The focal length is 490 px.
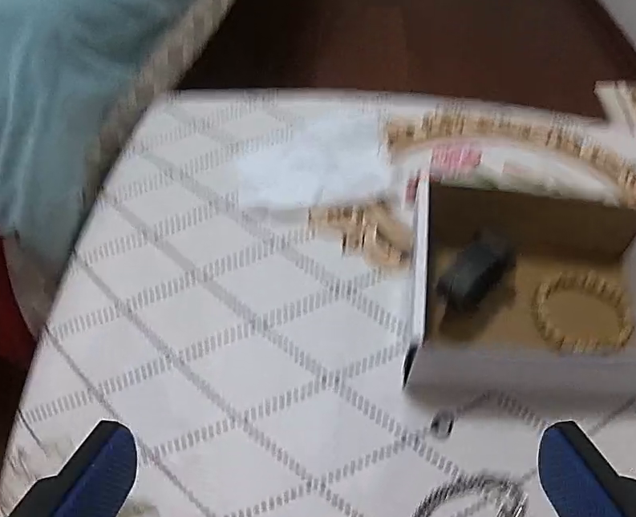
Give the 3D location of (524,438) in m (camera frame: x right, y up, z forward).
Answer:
(0.128, -0.111, 0.273)

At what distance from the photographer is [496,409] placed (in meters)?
0.285

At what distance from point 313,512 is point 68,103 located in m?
0.363

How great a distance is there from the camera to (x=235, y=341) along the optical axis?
0.322 m

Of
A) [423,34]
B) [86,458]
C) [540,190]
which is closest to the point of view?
[86,458]

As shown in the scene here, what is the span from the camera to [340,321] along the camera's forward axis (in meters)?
0.328

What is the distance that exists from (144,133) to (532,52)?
1.264 m

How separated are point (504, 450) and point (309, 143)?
0.286 m

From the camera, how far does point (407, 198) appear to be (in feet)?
1.269

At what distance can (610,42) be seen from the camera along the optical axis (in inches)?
52.45

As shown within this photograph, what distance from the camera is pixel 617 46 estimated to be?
128.8 cm

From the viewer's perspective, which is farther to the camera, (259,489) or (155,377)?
(155,377)

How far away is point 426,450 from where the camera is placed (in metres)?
0.274

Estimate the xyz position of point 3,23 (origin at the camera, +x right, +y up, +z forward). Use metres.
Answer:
(-0.283, 0.214, 0.340)

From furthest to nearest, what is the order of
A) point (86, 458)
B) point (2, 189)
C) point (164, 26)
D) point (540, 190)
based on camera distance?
point (164, 26), point (2, 189), point (540, 190), point (86, 458)

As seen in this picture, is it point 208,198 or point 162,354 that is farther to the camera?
point 208,198

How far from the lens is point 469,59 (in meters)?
1.255

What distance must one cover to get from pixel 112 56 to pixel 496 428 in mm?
470

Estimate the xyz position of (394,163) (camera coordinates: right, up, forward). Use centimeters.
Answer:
(6.5, 8.1, 40.8)

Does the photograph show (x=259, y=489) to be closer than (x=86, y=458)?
No

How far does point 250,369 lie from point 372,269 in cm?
11.1

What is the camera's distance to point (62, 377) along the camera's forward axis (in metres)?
0.310

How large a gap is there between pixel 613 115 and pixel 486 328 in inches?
29.75
